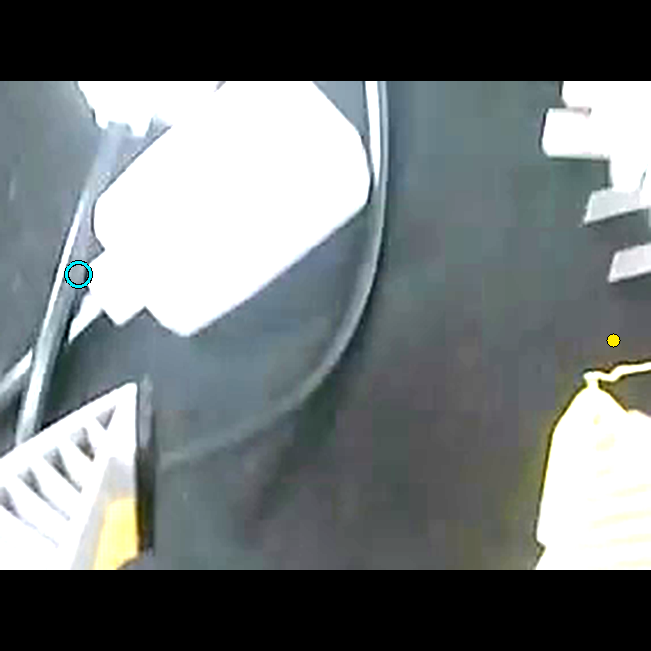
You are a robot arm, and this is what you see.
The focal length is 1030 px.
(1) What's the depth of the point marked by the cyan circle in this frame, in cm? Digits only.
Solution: 22.7
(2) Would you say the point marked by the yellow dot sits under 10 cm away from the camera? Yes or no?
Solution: No
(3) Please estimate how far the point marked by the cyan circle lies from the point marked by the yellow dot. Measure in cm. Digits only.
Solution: 11.3
